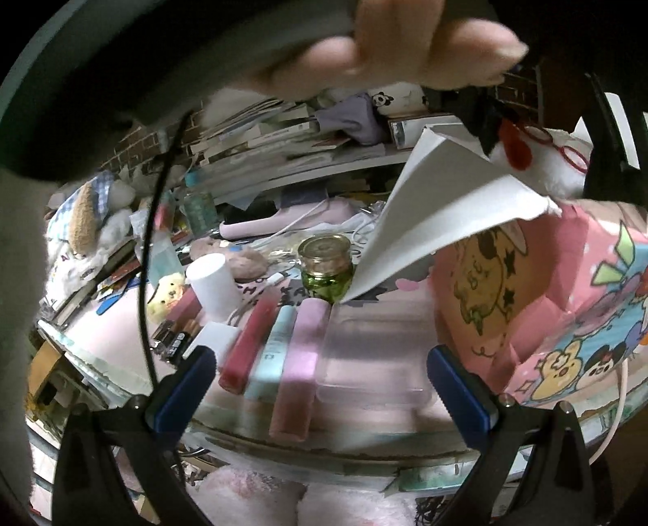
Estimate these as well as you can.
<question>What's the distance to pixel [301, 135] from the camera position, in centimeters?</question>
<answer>36.1 centimeters</answer>
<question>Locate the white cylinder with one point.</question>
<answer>[213, 283]</answer>
